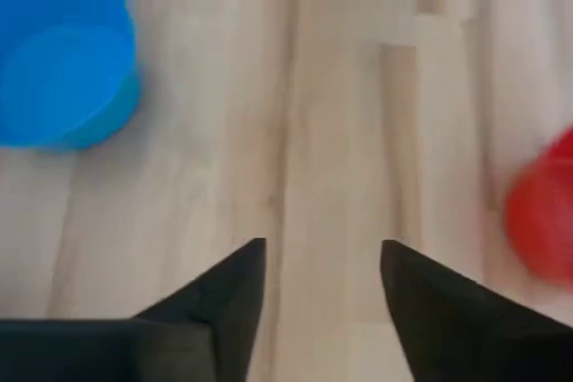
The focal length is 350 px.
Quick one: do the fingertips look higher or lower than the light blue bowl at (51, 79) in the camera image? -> Lower
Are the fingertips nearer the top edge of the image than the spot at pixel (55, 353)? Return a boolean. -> True
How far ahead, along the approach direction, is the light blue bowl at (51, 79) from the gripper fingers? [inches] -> 5.4 in
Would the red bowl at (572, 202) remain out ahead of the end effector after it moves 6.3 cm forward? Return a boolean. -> True
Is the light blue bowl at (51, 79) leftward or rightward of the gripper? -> Left
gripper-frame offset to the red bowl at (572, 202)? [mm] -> 178 mm to the right, 32 mm down and 122 mm forward
